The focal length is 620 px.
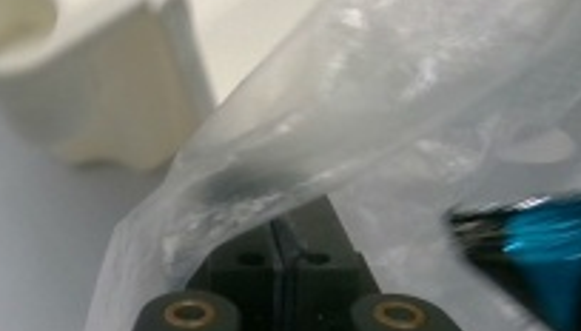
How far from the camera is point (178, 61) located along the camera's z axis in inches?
4.69

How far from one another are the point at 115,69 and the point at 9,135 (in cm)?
7.7

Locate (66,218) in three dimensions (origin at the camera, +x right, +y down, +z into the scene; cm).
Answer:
(-6.1, 1.4, 16.3)

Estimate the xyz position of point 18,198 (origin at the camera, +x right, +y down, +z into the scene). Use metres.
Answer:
(-0.075, 0.009, 0.164)

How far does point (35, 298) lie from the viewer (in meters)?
0.152

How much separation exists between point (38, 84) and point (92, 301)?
6.8cm

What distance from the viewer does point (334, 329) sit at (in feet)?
0.266

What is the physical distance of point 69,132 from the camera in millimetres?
142

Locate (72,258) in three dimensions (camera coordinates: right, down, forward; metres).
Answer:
(-0.058, 0.024, 0.158)

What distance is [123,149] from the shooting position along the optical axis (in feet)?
0.514

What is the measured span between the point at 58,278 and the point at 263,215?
0.081 m

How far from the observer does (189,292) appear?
8.1 cm

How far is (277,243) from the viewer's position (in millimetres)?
93

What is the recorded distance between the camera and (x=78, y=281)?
15.5cm

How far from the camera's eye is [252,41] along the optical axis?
19.1 centimetres
